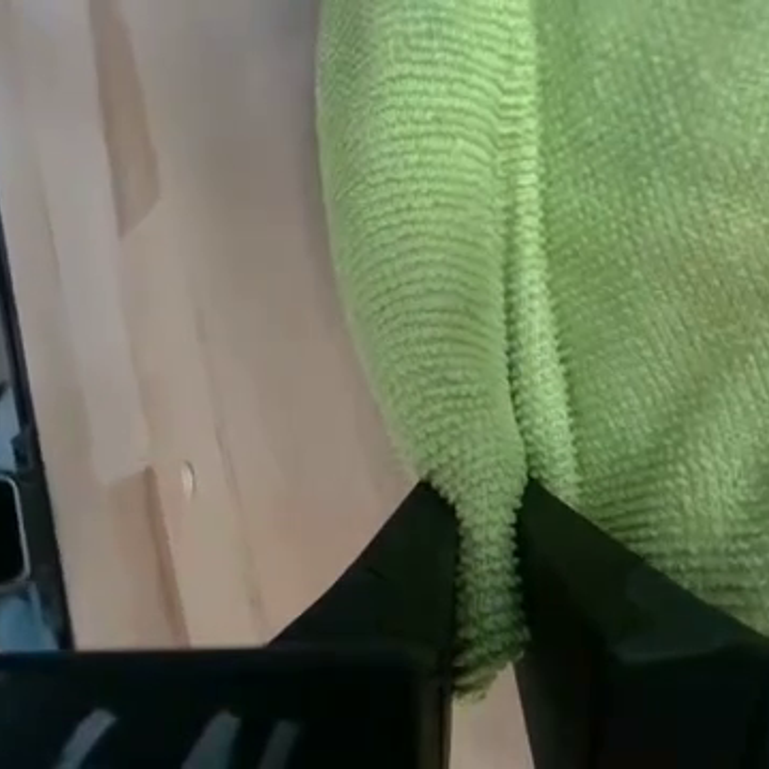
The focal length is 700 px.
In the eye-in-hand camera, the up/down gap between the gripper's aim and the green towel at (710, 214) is 2 inches up.
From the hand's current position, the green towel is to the right.
